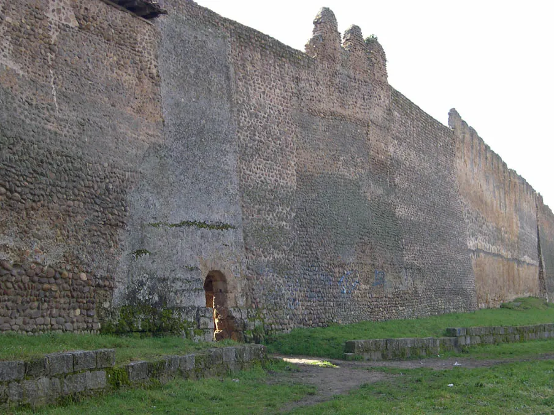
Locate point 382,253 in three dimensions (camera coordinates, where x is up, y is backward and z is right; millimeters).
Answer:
(-1232, -18156, 2827)

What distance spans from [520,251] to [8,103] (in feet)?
96.4

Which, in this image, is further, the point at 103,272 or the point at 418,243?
the point at 418,243

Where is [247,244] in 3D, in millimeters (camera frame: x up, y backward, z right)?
(-739, -13629, -591)

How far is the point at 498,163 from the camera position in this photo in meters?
31.2

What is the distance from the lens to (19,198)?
9373mm

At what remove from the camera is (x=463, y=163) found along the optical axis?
2552 cm

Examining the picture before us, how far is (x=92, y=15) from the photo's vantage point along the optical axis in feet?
36.3

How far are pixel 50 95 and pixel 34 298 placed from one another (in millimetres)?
3008

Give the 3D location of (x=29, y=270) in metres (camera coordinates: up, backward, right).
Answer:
(-0.87, -9.35, -3.40)

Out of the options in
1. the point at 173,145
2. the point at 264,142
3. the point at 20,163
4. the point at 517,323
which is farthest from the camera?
the point at 517,323

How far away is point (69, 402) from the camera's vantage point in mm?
6817

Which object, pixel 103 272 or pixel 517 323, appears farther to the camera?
pixel 517 323

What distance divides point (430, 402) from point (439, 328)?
908cm

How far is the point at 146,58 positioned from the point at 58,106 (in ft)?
7.85

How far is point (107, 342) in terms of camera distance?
8959mm

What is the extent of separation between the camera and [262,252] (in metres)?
14.0

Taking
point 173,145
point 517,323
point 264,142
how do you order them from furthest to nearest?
point 517,323 → point 264,142 → point 173,145

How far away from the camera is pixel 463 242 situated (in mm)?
24305

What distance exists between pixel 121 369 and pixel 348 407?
2.55 m

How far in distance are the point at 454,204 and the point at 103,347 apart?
1757cm

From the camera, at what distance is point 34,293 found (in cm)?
935
